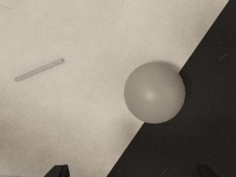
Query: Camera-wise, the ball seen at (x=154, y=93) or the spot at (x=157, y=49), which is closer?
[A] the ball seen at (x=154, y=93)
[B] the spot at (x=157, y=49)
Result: [A]
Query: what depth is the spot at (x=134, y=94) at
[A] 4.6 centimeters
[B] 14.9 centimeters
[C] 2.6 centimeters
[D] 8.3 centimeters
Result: [B]
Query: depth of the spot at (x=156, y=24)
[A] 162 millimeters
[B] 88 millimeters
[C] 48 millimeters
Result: [A]
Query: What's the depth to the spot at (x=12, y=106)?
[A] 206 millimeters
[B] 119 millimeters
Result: [A]
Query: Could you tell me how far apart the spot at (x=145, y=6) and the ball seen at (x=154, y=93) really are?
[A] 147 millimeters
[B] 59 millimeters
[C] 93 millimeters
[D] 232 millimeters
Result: [B]
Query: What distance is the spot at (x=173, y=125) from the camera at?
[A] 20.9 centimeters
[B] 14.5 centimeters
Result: [A]
